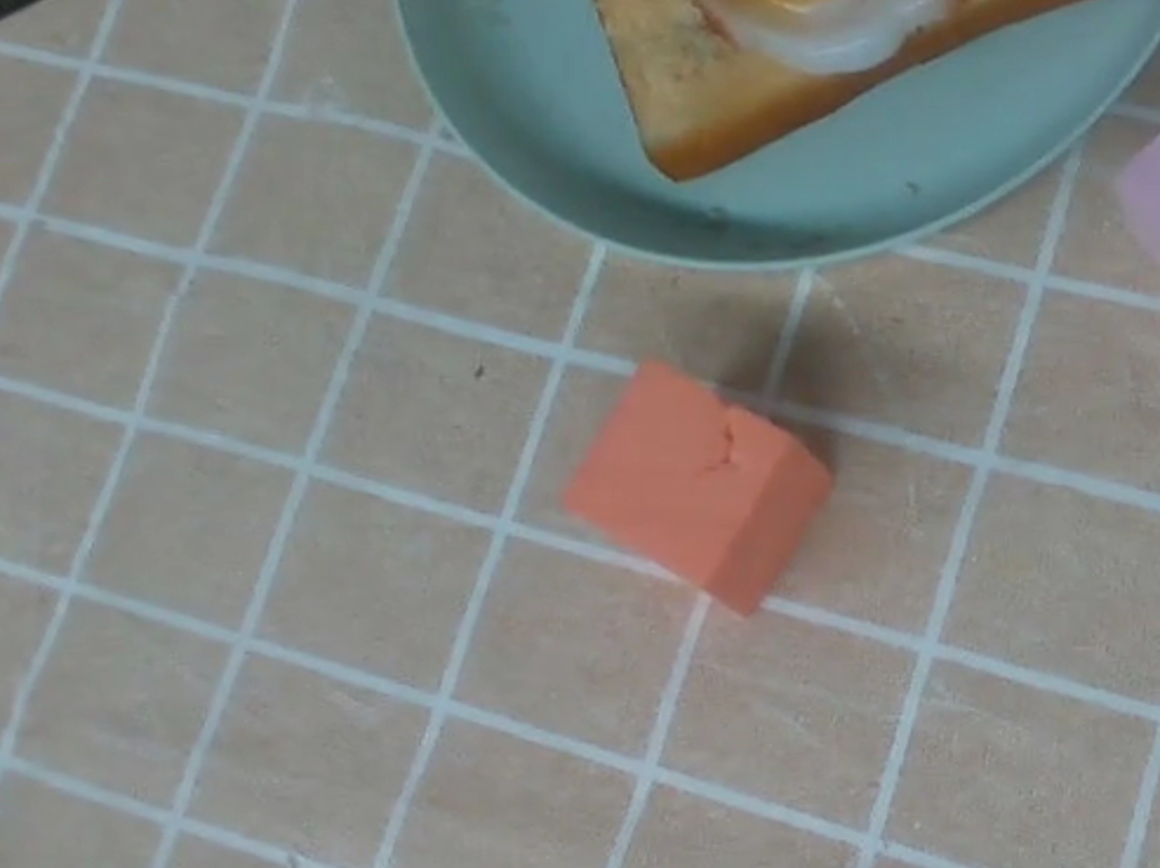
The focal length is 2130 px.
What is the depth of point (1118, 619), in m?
0.417
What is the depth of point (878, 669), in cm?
42.9
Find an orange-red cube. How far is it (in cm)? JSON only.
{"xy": [702, 488], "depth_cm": 41.4}
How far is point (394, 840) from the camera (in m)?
0.448
